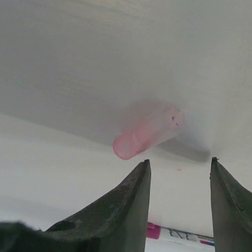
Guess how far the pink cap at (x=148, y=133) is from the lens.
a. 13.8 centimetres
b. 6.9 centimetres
a
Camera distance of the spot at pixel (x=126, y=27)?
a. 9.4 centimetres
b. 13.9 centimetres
a
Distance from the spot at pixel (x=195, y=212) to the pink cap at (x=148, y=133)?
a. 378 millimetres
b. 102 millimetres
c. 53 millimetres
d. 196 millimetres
b
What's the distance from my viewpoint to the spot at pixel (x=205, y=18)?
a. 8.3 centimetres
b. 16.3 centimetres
a
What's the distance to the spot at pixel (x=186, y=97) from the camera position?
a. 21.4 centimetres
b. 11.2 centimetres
b
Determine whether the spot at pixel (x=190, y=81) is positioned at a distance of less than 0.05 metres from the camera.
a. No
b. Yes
a
